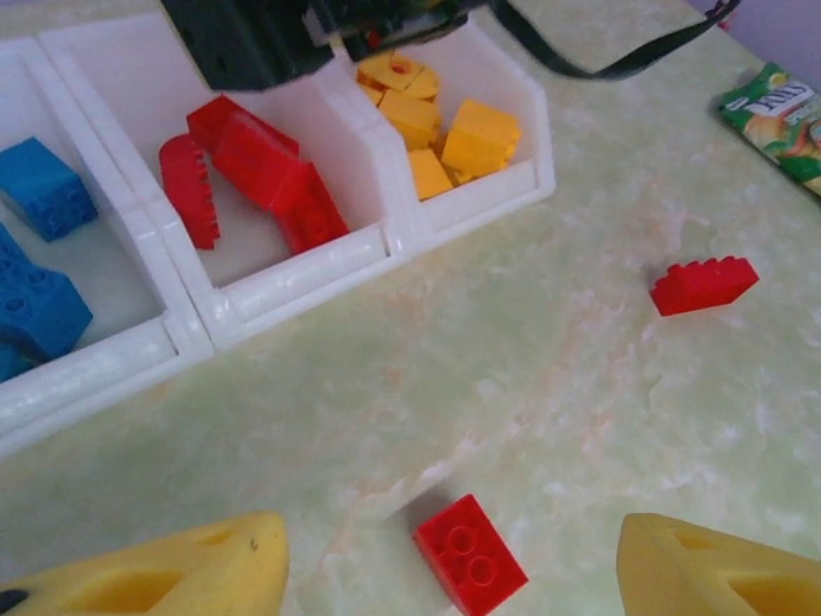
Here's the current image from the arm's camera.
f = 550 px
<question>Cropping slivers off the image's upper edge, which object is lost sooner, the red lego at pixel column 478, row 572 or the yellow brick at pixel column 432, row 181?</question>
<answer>the yellow brick</answer>
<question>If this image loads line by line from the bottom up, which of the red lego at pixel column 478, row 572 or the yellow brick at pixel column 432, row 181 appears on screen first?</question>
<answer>the red lego</answer>
